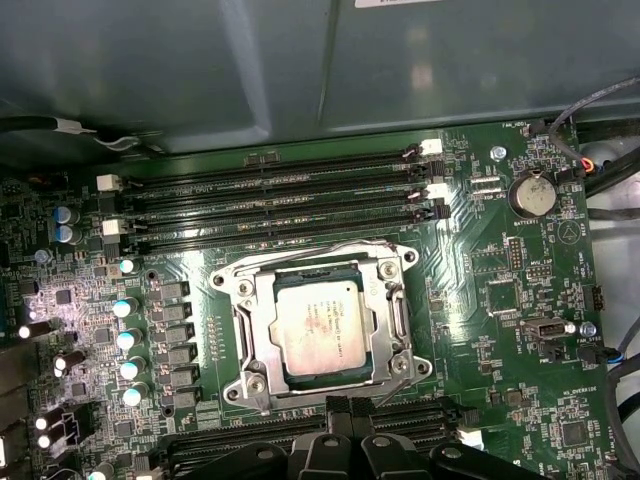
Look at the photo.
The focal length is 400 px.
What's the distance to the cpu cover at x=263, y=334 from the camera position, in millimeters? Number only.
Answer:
186
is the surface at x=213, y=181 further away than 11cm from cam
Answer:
Yes
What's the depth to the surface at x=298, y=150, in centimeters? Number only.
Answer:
19.5
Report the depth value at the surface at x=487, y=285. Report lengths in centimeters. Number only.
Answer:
19.9
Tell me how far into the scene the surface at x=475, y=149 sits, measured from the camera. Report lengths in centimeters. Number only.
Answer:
20.0
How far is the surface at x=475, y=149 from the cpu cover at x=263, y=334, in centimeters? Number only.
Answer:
14.0
